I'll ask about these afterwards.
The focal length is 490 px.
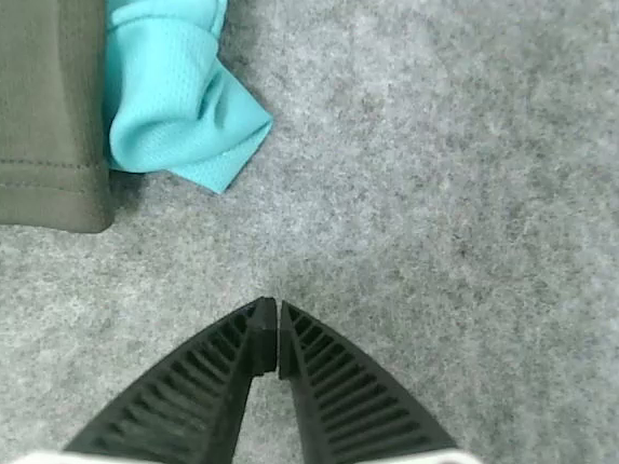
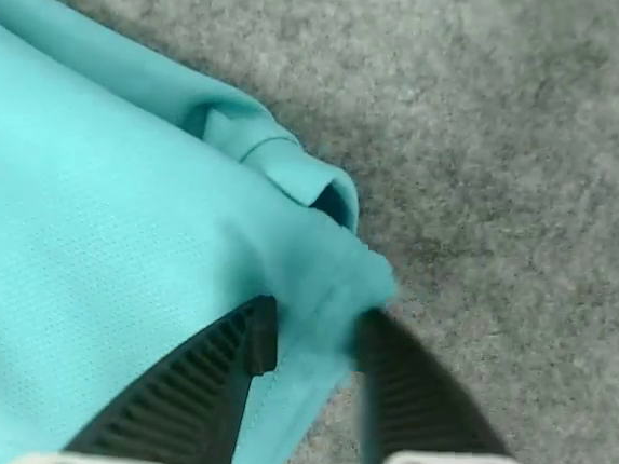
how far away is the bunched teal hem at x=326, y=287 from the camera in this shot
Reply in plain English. Along the camera's viewing axis, the bunched teal hem at x=326, y=287 is 5.1 in out.
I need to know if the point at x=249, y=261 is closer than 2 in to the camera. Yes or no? No
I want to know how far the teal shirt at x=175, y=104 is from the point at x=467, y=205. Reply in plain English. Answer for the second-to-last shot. The teal shirt at x=175, y=104 and the point at x=467, y=205 are 3.3 in apart.
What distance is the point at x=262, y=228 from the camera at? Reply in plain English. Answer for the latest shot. The camera sees the point at x=262, y=228 at a depth of 4.9 in.
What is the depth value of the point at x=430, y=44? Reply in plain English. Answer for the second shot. The point at x=430, y=44 lies at roughly 5.3 in from the camera.
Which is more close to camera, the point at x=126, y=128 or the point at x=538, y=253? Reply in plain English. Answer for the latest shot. Between the point at x=126, y=128 and the point at x=538, y=253, the one that comes first in depth is the point at x=126, y=128.
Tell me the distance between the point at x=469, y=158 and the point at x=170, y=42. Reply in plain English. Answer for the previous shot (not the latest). The point at x=170, y=42 lies at a distance from the point at x=469, y=158 of about 3.4 in.
